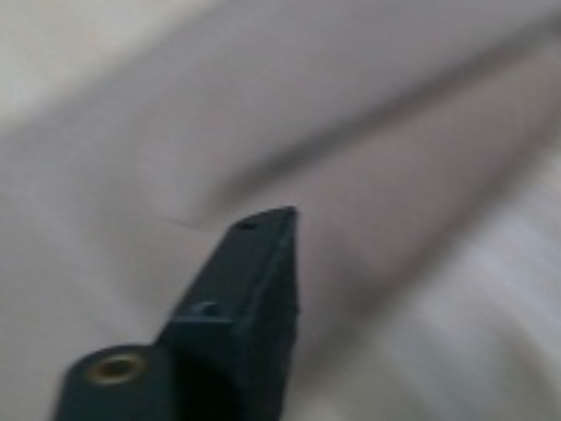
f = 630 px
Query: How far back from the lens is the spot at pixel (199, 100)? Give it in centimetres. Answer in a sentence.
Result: I'd say 15.6 centimeters.
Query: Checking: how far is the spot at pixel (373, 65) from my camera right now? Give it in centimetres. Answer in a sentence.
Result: I'd estimate 15.3 centimeters.
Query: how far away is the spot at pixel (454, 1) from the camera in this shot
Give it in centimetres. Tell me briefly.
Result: About 15.8 centimeters from the camera.
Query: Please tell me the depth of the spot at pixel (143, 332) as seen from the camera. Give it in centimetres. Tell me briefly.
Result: About 13.1 centimeters from the camera.
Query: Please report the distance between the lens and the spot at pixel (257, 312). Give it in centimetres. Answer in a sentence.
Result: It's roughly 7.4 centimeters from the lens.
